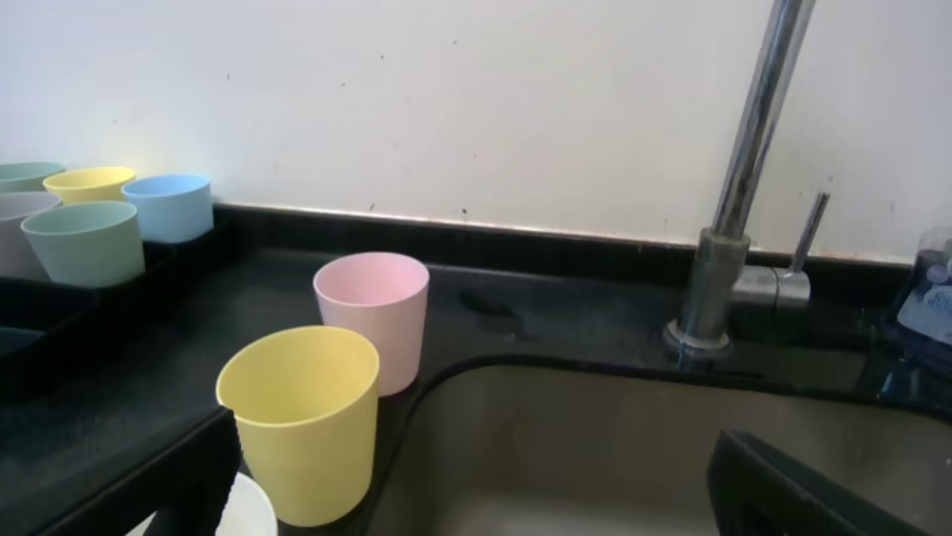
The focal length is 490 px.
Question: A guess about which side of the tap the pink cup at (372,285) is on turned out incorrect. Which side was guessed, left or right? Return JSON.
Answer: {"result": "right"}

Question: From the camera's point of view, which way should the gripper move to reach the tap, left or right? Return JSON.
Answer: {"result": "right"}

Question: Which direction, left or right, do you sweep the pink cup at (372,285) to get it farther from the gripper, as the camera sees it? Return JSON.
Answer: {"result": "left"}

Question: In a top-to-bottom list of what's in the photo, would the yellow cup at (295,387) be placed after the tap? Return JSON.
Answer: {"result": "yes"}

Question: A puck slides from the yellow cup at (295,387) horizontally toward the right border of the image. Will it go over the image's central vertical line? Return JSON.
Answer: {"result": "yes"}

Question: After spinning the image half a turn, is the yellow cup at (295,387) on the left-hand side? Return JSON.
Answer: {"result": "no"}

